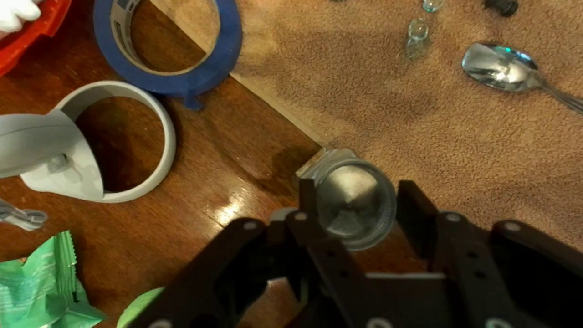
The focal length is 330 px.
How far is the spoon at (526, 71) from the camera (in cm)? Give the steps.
True size ≈ 2.9 cm
Endpoints: (521, 91), (530, 58)
Size in the image = √((530 − 521)² + (91 − 58)²) = 34 px
Depth = focal length × true size / size in the image = 330 × 2.9 / 34 = 28.1 cm
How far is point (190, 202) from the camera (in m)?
0.280
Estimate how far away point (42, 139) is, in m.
0.185
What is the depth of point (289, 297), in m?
0.285
